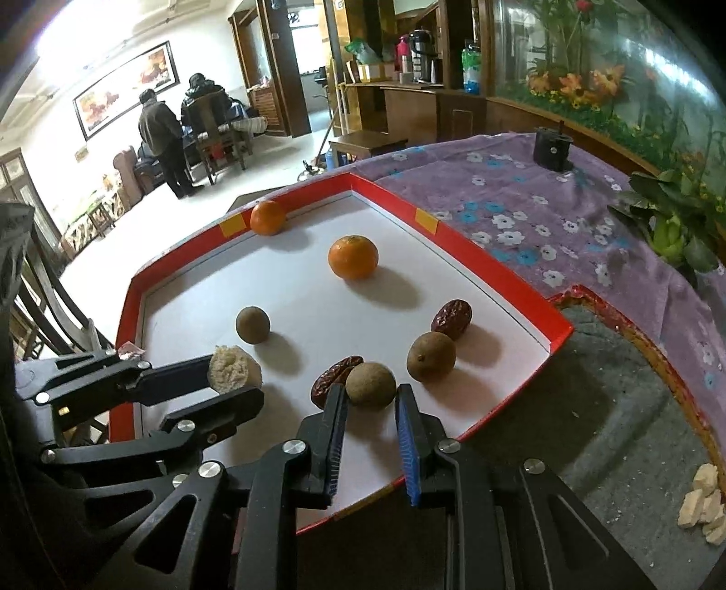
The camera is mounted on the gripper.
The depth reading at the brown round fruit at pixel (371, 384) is 4.4 inches.
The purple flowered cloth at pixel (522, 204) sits 10.2 inches from the camera.
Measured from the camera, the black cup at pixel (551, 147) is 11.7 inches away.
